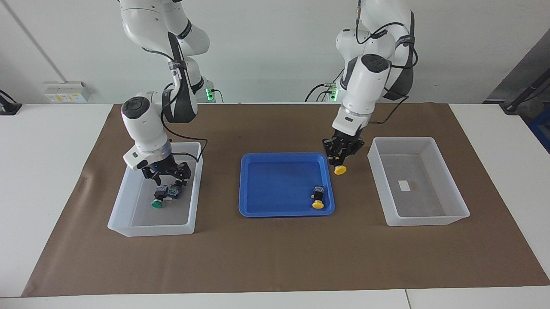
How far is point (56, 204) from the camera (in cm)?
92.2
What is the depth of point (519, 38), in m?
1.733
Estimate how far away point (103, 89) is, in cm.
191.5
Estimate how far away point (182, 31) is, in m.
1.030
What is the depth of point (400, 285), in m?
0.795
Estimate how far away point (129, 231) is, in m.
0.853
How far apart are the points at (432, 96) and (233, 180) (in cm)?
190.1
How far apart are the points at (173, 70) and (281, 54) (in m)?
1.151
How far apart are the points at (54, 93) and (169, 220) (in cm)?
164.6
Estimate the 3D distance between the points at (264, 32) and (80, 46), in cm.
113.9
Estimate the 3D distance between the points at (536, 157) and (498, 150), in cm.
15.6
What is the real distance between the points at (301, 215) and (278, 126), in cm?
42.7
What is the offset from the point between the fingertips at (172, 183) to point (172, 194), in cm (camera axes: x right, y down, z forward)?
-0.4, 4.3, 1.4
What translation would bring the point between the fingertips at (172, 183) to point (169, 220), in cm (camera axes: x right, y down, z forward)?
0.3, 12.6, -2.6
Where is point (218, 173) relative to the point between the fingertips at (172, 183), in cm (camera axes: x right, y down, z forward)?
14.4, -2.6, 9.3
